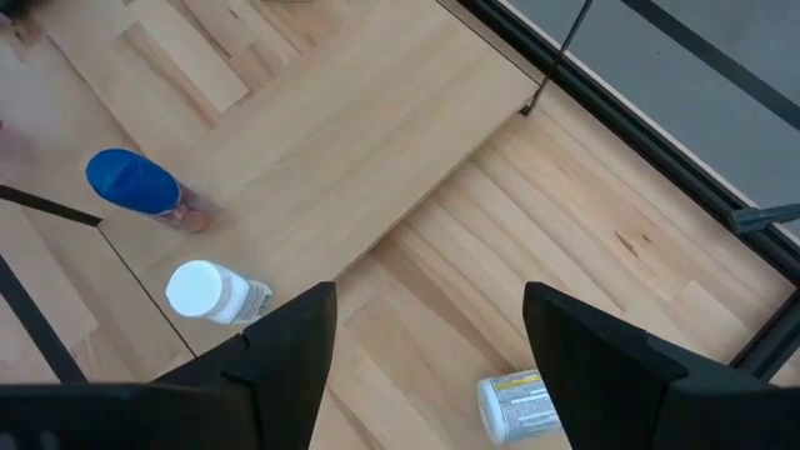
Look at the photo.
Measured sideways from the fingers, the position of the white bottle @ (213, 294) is 13.7cm left.
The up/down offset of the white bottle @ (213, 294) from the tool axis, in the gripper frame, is 8.4cm down.
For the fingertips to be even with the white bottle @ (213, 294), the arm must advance 14.8cm.
